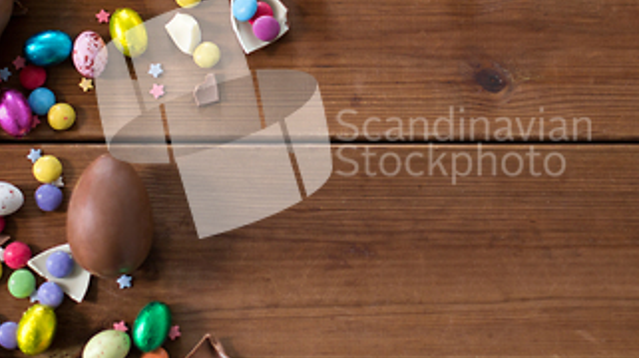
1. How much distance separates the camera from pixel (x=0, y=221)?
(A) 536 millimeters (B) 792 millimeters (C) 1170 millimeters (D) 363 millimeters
A
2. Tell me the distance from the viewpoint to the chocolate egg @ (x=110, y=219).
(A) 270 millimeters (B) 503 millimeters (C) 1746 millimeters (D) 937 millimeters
B
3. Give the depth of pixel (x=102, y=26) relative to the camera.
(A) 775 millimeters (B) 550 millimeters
B
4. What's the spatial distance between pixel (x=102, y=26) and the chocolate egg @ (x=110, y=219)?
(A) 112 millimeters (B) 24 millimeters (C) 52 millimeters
A
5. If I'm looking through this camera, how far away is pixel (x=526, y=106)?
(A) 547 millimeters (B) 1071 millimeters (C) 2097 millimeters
A
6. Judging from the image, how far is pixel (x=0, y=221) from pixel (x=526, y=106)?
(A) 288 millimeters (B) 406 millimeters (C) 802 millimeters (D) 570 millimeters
A
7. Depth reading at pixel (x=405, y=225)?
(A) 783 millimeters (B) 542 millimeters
B
